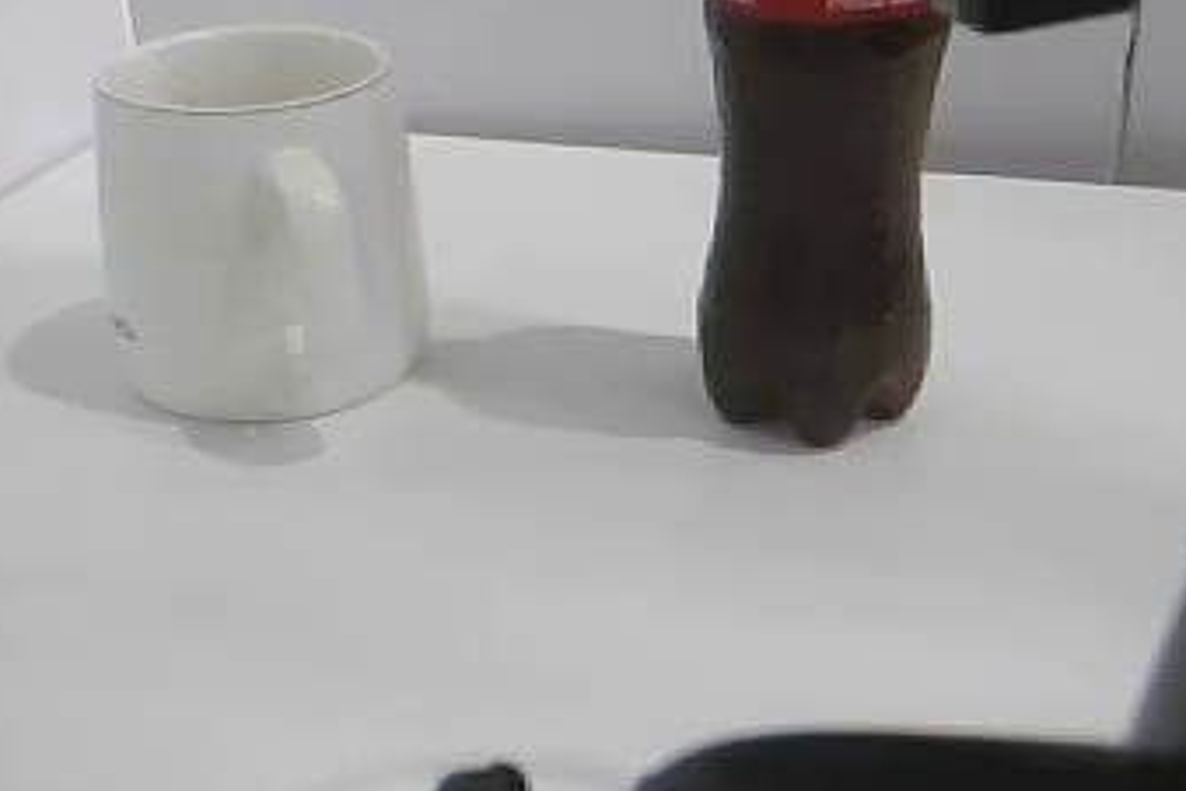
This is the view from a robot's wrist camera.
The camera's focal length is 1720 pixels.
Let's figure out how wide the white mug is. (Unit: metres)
Somewhere near 0.087 metres.
